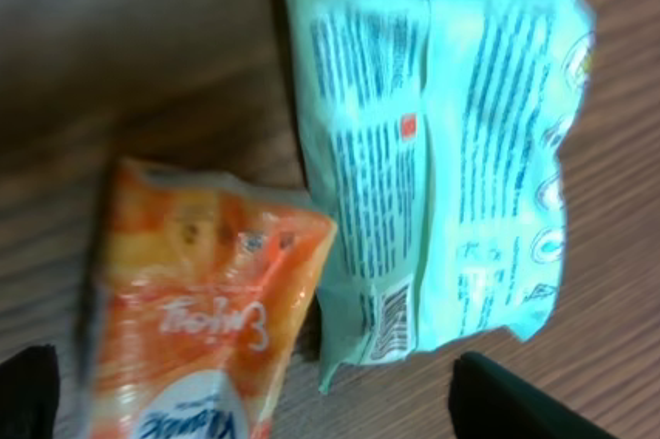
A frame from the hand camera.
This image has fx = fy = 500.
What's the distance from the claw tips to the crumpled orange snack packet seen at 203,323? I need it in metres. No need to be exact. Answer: 0.03
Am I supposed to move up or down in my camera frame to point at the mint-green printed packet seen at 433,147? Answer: up
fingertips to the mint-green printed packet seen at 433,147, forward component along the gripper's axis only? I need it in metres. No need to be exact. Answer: 0.05
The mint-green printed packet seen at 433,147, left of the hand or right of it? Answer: right
